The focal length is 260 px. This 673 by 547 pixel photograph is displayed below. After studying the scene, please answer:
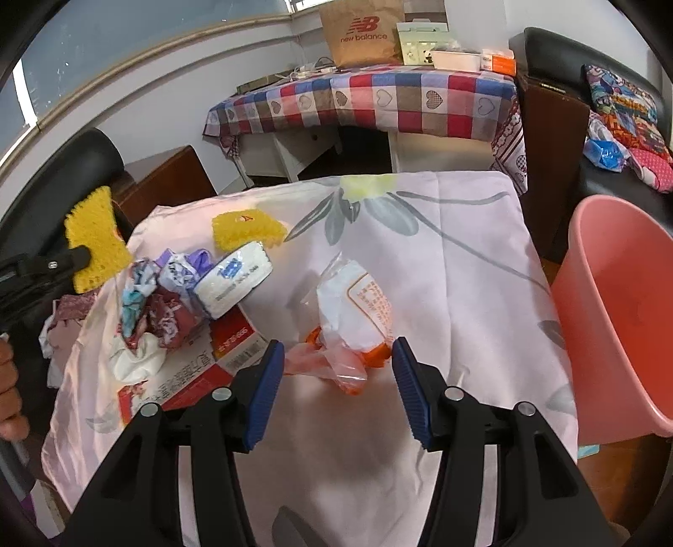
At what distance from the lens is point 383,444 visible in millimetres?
113

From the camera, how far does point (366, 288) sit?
0.13m

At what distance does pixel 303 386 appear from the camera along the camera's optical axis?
144 mm

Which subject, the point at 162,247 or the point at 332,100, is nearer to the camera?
the point at 162,247

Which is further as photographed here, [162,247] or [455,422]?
[162,247]

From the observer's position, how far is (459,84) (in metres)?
0.48

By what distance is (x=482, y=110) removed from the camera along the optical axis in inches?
19.91

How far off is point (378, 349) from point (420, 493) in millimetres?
82

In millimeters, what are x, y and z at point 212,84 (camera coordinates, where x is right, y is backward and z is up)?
(-638, -933, 987)

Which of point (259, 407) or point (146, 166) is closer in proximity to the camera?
point (259, 407)

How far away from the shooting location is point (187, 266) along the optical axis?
157mm

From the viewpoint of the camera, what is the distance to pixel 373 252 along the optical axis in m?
0.19

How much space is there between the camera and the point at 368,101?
0.66 meters

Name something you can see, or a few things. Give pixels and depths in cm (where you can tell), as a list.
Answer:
- plastic wrapper (353, 311): 12.8 cm
- pink bin (622, 311)

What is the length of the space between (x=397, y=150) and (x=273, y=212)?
0.72 meters

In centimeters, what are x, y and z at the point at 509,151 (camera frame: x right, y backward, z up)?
(44.5, -50.4, 32.7)

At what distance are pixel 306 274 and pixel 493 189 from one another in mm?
183

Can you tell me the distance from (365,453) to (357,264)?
101 millimetres
